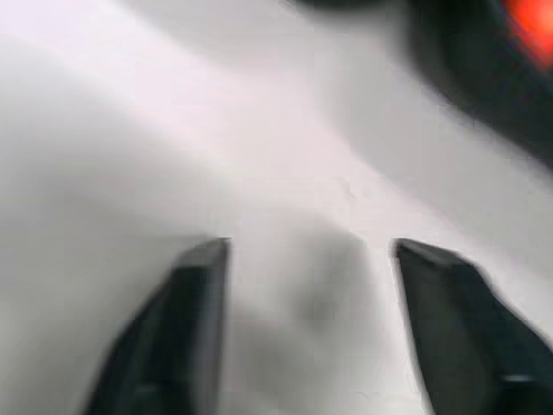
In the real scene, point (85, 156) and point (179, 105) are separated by 2.8 cm, point to point.
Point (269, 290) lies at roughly 10.6 cm from the camera.
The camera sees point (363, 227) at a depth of 11.8 cm.
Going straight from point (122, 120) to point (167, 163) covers 1.7 cm.
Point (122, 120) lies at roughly 11.6 cm from the camera.
